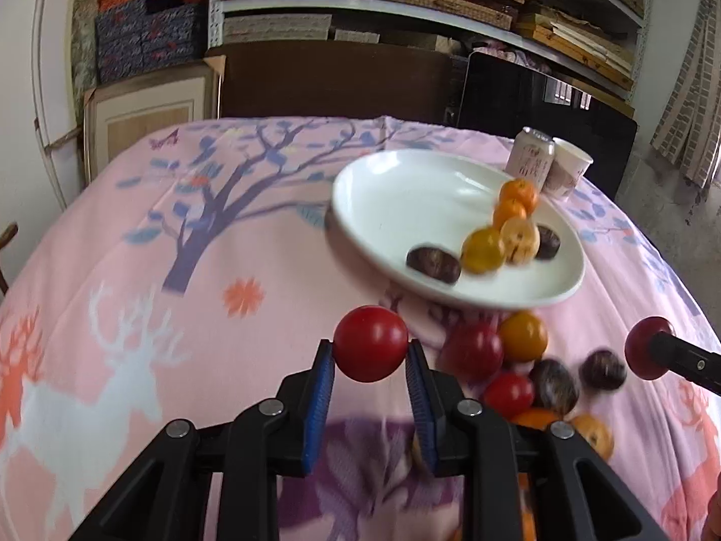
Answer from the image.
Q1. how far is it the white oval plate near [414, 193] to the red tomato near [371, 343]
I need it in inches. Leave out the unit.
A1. 10.3

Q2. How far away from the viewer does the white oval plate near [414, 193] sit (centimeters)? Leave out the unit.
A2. 33.7

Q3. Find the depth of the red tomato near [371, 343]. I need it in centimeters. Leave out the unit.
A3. 10.8

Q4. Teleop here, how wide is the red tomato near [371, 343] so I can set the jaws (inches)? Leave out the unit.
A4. 1.1

